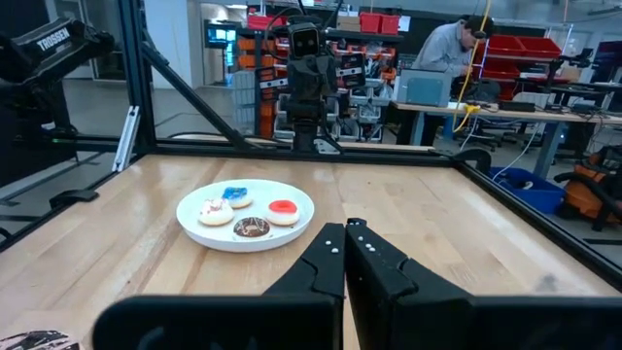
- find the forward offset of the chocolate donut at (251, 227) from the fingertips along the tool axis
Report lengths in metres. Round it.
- 0.27 metres
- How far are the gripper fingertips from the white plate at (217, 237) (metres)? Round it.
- 0.32 metres
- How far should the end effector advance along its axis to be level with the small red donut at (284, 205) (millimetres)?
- 319 millimetres
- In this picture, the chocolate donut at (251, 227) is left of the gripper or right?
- Left
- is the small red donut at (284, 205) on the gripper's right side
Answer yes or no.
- No
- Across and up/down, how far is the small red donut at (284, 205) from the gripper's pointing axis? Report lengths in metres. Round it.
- Left by 0.05 metres; down by 0.15 metres
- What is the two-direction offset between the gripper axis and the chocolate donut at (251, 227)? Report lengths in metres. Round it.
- Left by 0.09 metres; down by 0.15 metres
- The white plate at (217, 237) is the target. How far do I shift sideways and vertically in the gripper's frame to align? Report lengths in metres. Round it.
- Left by 0.13 metres; down by 0.16 metres
